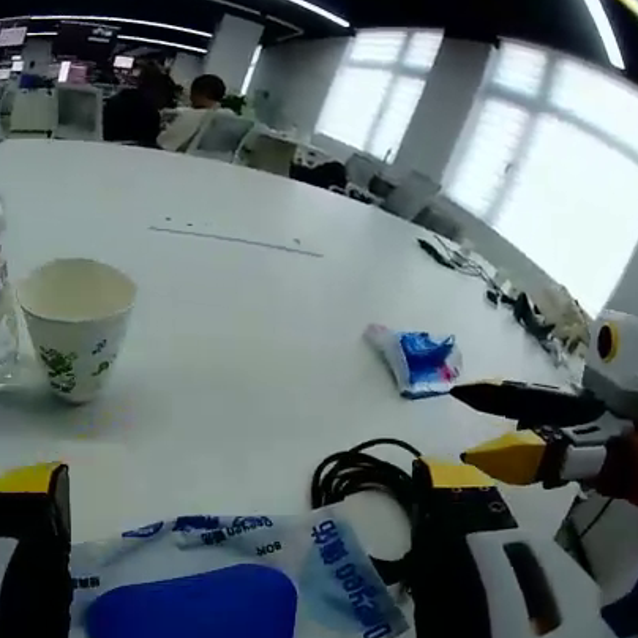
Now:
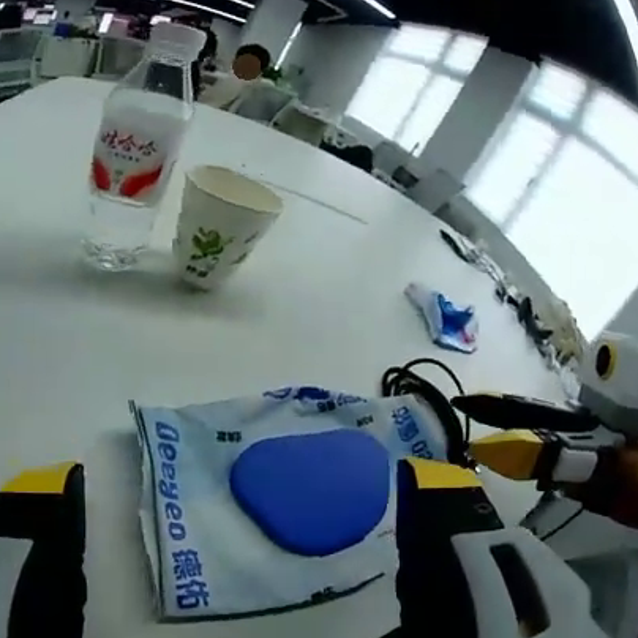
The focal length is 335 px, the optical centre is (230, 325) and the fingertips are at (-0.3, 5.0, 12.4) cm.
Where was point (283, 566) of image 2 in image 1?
out of view
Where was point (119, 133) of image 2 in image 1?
out of view
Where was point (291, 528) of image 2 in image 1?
out of view
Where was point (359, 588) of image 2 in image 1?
out of view
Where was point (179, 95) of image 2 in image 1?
out of view
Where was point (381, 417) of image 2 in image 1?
[293, 540]
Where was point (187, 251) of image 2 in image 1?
[44, 368]
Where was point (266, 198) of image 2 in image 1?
[118, 294]
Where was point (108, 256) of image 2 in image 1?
out of view
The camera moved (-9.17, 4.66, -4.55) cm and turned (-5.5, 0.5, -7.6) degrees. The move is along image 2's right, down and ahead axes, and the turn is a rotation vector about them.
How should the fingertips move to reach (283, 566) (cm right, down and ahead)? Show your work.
Same point in image 1: out of view, so can't triangulate
Estimated depth ≈ 13.4 cm
Right of the camera ≈ 2.7 cm
Down from the camera ≈ 12.0 cm
From the fingertips = (right, down, depth) − fingertips = (2.7, 12.0, 13.4) − (-0.3, 5.0, 12.4) = (3.0, 7.0, 1.0) cm
Between the fingers? no
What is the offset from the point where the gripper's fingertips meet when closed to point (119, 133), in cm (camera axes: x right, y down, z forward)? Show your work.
Same point in image 1: out of view, so can't triangulate
Estimated depth ≈ 16.1 cm
Right of the camera ≈ -6.3 cm
Down from the camera ≈ -11.0 cm
From the fingertips = (right, down, depth) − fingertips = (-6.3, -11.0, 16.1) − (-0.3, 5.0, 12.4) = (-6.0, -16.0, 3.7) cm
Between the fingers? no
